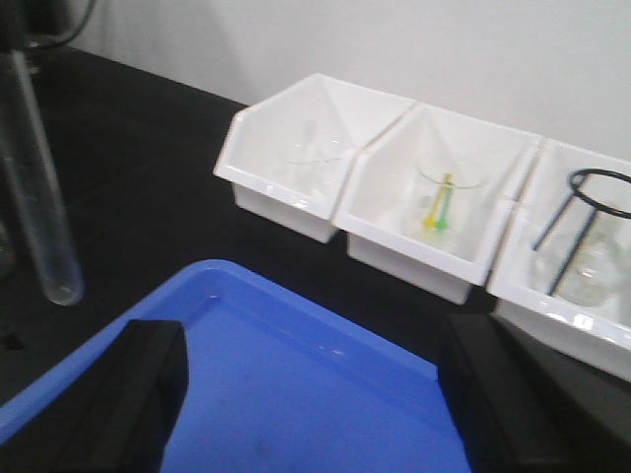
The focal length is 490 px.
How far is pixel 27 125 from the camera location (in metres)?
0.288

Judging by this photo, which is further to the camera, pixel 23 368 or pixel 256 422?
pixel 23 368

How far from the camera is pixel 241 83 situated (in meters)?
0.843

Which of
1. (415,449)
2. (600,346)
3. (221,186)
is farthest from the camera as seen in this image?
(221,186)

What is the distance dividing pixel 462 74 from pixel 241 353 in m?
0.455

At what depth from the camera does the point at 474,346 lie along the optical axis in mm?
101

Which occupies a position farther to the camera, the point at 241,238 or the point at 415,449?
the point at 241,238

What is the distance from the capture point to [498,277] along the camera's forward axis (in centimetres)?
44.0

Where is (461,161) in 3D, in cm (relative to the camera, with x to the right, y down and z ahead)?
(19.0, -7.9, 62.9)

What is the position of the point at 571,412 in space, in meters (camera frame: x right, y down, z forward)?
(0.040, 0.030, 0.076)

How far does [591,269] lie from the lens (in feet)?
1.623

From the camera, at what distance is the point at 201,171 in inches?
28.01

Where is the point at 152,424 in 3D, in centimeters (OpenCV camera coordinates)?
(-2.9, 3.6, 8.8)

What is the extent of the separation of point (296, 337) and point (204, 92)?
2.037 ft

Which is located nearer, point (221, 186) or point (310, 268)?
point (310, 268)

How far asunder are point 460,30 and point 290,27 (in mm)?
260

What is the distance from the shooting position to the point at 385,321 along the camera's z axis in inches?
19.32

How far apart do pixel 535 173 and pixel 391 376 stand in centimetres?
29.8

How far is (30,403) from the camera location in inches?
14.17

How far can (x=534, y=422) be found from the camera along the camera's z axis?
8.2cm

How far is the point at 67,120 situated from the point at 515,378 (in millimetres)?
873

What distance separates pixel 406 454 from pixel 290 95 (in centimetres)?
45.8

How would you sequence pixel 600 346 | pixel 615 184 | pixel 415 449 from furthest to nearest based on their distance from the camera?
pixel 615 184
pixel 600 346
pixel 415 449
